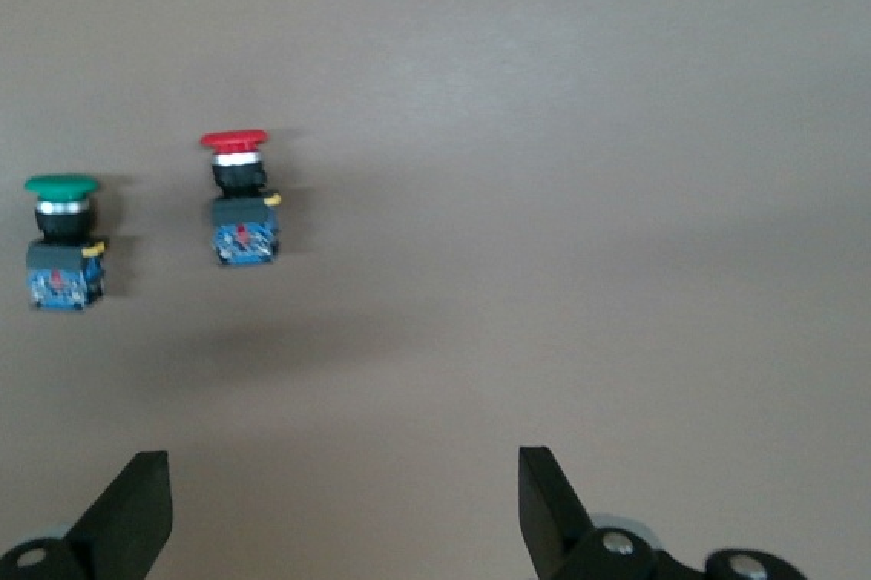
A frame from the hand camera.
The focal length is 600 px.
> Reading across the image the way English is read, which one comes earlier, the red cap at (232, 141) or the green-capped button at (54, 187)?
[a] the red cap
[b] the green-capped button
[b] the green-capped button
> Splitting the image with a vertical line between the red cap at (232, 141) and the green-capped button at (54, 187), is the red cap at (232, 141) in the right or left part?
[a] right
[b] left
[a] right
